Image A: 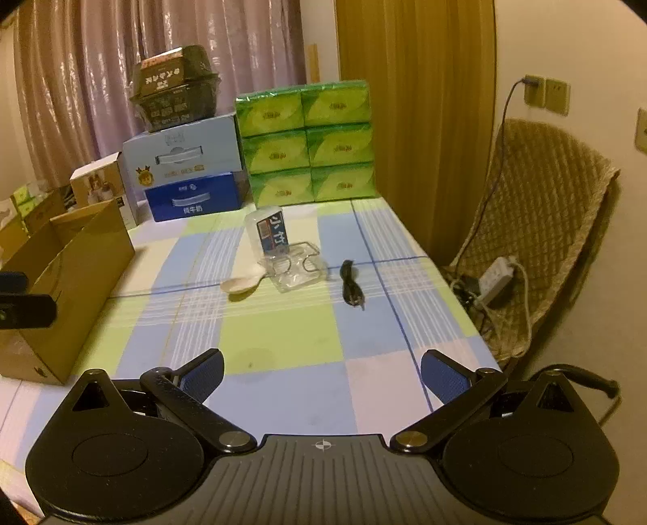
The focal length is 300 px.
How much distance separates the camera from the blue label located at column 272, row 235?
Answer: about 18 inches
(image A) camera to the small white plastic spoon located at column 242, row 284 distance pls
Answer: about 17 inches
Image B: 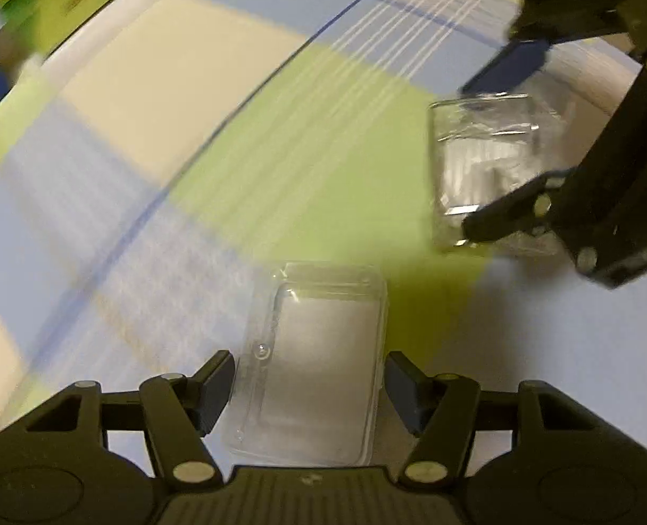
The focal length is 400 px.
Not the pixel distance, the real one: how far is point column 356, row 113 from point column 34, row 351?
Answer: about 10 inches
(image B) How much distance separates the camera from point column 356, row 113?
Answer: about 9 inches
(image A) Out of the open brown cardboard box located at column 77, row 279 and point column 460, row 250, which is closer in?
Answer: the open brown cardboard box located at column 77, row 279
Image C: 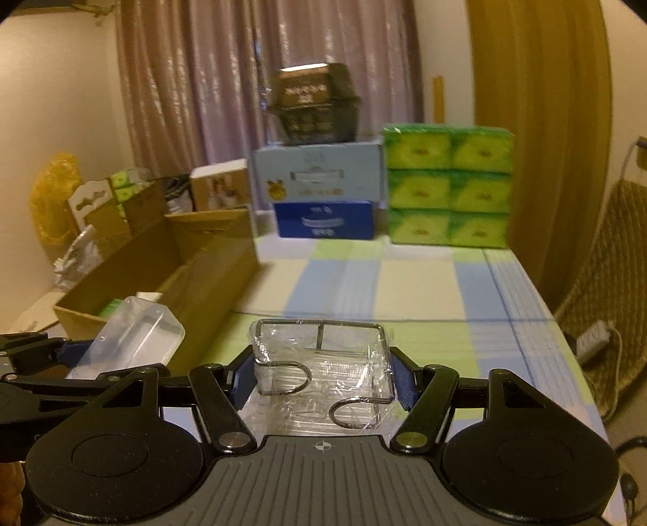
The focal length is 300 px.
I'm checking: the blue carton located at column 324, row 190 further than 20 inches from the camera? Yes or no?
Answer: yes
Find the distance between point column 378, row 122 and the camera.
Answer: about 55 inches
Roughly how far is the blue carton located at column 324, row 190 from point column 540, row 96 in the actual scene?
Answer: about 26 inches
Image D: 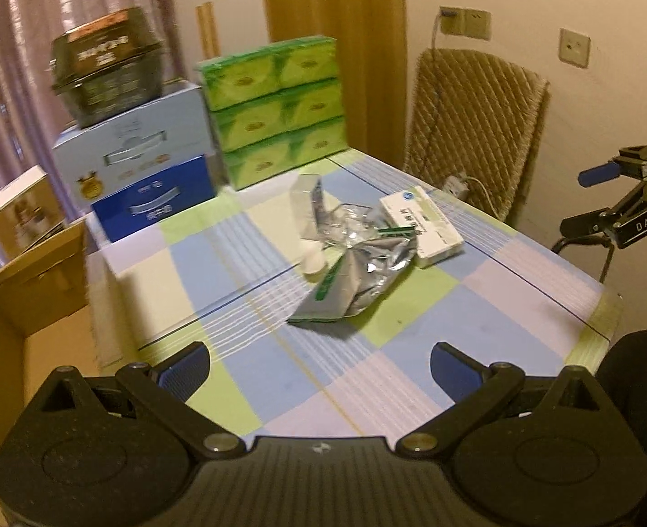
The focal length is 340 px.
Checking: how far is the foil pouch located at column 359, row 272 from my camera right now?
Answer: about 16 inches
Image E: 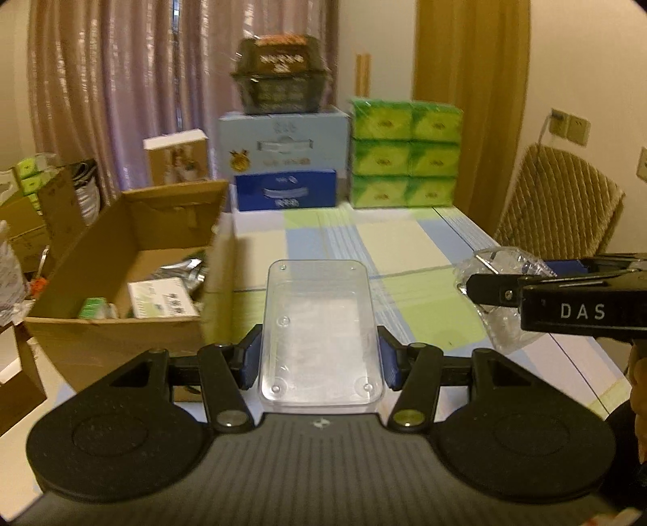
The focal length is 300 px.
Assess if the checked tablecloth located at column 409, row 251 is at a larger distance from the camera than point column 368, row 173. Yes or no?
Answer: no
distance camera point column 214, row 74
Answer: about 50 inches
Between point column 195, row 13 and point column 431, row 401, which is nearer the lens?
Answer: point column 431, row 401
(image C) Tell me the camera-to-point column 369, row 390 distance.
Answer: about 5 inches
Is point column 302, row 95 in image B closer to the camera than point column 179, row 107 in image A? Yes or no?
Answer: yes
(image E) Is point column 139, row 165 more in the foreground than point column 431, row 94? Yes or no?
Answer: no
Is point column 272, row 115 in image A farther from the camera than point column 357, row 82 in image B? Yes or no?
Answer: yes
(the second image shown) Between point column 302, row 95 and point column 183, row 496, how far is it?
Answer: about 9 inches
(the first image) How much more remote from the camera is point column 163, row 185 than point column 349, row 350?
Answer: about 10 inches
